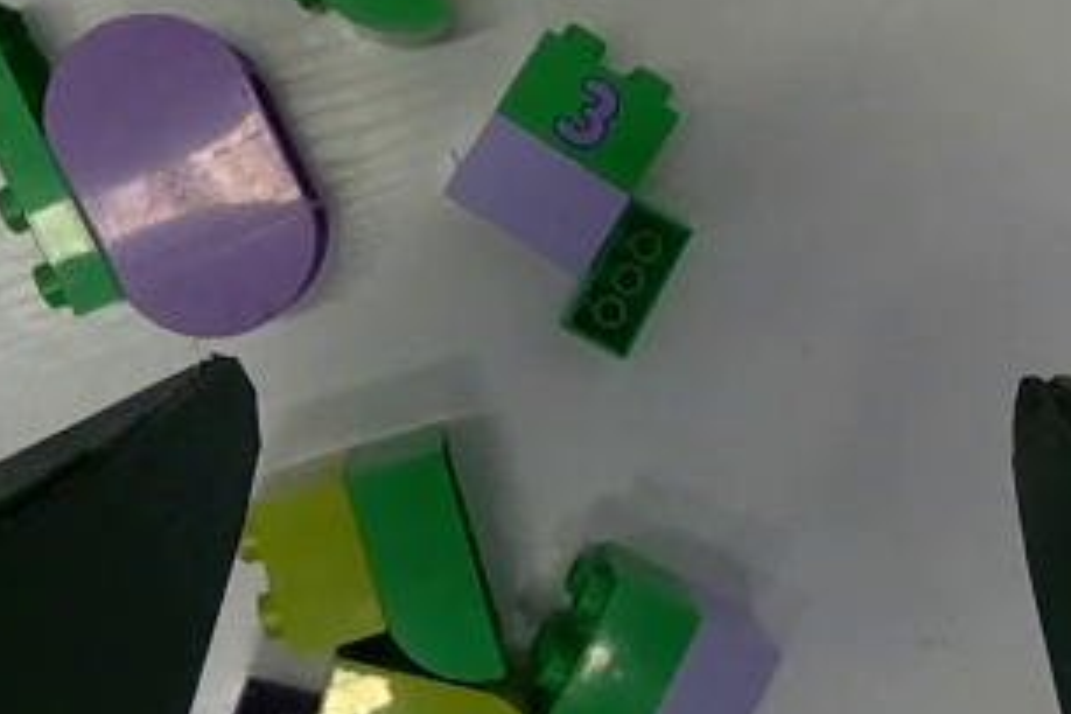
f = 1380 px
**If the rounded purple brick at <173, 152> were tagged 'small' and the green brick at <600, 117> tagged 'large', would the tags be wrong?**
yes

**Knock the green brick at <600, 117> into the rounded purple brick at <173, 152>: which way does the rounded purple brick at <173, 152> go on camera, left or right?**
left

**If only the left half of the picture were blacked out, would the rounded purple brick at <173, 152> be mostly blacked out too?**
yes

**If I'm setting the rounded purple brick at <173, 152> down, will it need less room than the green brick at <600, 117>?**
no

